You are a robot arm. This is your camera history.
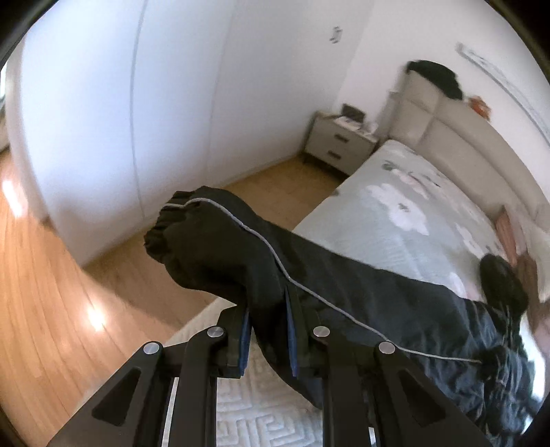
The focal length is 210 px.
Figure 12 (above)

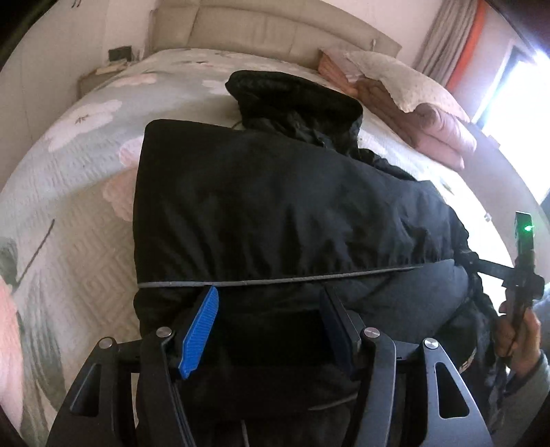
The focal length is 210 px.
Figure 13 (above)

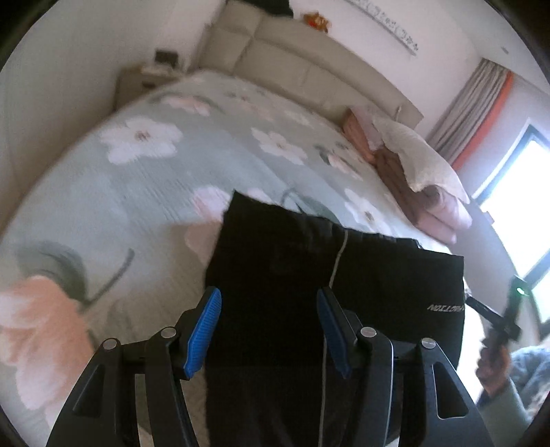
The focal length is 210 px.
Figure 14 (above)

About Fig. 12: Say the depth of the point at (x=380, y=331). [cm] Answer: 17.7
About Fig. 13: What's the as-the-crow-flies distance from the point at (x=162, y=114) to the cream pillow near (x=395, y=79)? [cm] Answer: 93.4
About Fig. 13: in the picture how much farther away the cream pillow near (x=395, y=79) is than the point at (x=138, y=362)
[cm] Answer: 56.6
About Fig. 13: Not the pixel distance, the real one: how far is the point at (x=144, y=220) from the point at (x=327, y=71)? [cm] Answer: 140.3
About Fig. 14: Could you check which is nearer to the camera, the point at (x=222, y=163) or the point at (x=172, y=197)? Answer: point at (x=172, y=197)
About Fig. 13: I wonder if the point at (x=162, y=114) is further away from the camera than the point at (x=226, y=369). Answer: Yes
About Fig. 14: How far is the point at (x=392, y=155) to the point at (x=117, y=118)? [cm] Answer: 118.8
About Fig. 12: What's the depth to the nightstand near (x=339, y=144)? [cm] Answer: 130.2
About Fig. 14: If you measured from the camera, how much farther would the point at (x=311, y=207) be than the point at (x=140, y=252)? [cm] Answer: 21.5
